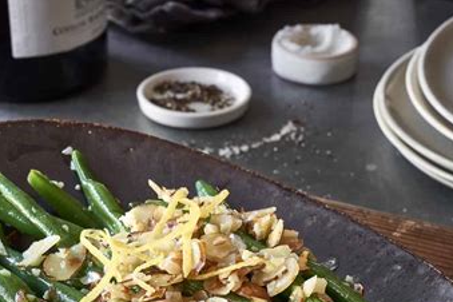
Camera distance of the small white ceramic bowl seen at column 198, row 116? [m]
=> 1.056 m.
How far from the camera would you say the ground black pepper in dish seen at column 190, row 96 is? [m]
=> 1.078 m.
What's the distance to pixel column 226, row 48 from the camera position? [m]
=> 1.154 m.
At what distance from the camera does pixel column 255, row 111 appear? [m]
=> 1.087 m.
